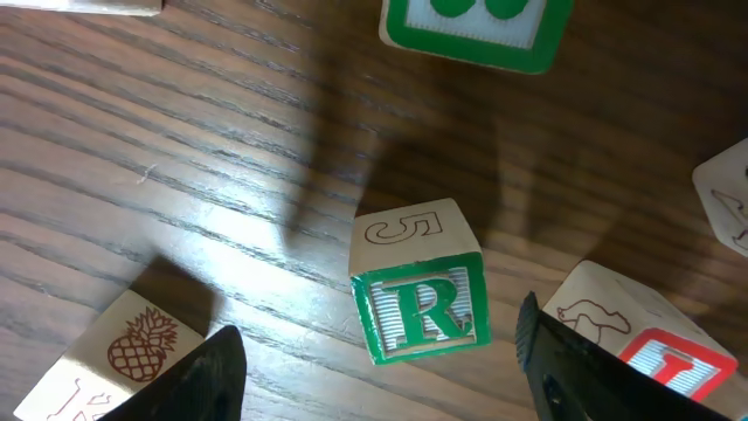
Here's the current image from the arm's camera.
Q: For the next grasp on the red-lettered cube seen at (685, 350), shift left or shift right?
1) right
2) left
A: 1
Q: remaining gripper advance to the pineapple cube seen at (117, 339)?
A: 7 mm
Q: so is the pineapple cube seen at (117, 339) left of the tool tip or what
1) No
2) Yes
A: 2
